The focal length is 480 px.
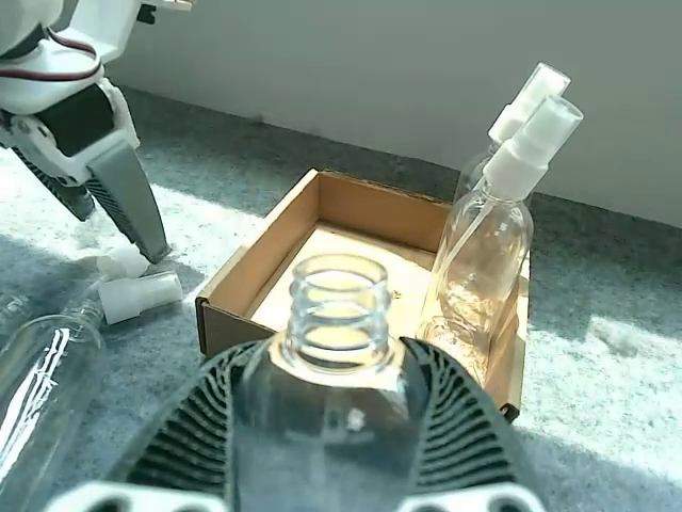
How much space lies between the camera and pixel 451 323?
0.901ft

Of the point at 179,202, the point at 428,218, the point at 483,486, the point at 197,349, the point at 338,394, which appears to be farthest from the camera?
the point at 179,202

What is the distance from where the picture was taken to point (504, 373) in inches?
8.85

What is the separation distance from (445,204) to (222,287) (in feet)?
0.540

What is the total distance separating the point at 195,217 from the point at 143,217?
90 millimetres

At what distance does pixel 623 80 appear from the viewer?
0.369 m

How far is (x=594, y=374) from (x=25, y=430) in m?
0.288

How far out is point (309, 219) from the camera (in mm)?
342

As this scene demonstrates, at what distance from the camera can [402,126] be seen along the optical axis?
17.52 inches

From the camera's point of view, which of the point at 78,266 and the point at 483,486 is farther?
the point at 78,266

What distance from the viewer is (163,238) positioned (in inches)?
10.93

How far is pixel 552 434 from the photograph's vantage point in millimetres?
240

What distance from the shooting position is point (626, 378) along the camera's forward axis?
27.5 cm

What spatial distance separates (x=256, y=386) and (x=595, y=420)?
0.707ft

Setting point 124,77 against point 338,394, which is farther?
point 124,77

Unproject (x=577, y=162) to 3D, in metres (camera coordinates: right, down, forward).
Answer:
(0.193, -0.081, 0.415)

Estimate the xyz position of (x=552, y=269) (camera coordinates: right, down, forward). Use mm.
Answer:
(144, 9, 348)

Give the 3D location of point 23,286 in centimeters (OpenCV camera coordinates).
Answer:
(-18.8, 1.7, 27.6)

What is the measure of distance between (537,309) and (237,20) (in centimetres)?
35.8

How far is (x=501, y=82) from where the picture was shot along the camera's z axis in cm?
39.8

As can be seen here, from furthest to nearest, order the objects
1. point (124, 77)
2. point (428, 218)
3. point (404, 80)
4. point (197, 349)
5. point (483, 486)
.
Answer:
1. point (124, 77)
2. point (404, 80)
3. point (428, 218)
4. point (197, 349)
5. point (483, 486)

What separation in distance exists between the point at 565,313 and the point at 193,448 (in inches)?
11.10

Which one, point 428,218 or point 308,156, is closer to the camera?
point 428,218
